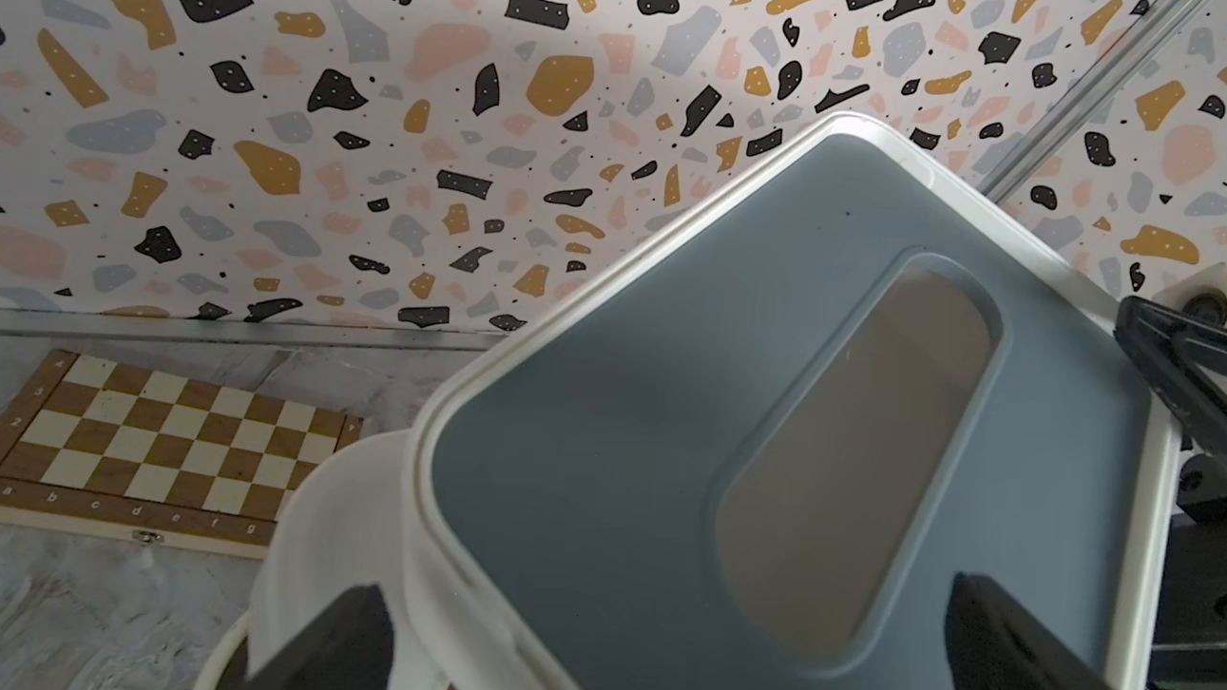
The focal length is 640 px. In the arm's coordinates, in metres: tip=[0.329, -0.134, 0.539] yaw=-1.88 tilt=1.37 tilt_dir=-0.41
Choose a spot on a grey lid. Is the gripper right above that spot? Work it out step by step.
Grey lid: at (662, 447)
Spot straight below the gripper: (616, 667)
Gap right in the image ~ 0.006 m
Gap up in the image ~ 0.039 m
Image right, in the arm's axes = (cos(yaw), sin(yaw)) = (cos(-1.88), sin(-1.88)) = (-0.304, -0.953)
Image up, in the arm's axes = (-sin(yaw), cos(yaw)) = (0.953, -0.304)
Move = gap right * image right + gap up * image up = 0.006 * (-0.304, -0.953) + 0.039 * (0.953, -0.304) = (0.035, -0.018) m
Goal = tip + move = (0.329, -0.134) + (0.035, -0.018) = (0.364, -0.152) m
Distance to move = sqrt(0.035**2 + (-0.018)**2) = 0.039 m
Lined up (within 0.02 m)? 0.039 >= 0.02, so no
